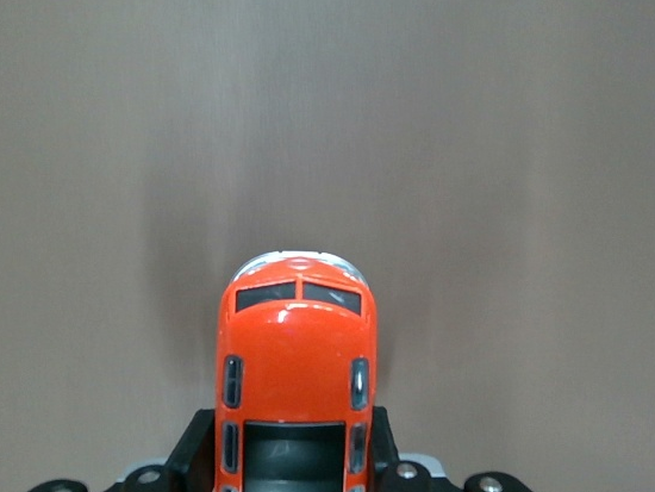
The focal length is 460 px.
1. Point to the small orange-red plastic bus, then give the depth in centimetres.
297,360, 12 centimetres
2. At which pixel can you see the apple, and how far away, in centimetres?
I'd need a view that shows the apple, and this one doesn't.
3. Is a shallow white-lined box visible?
No
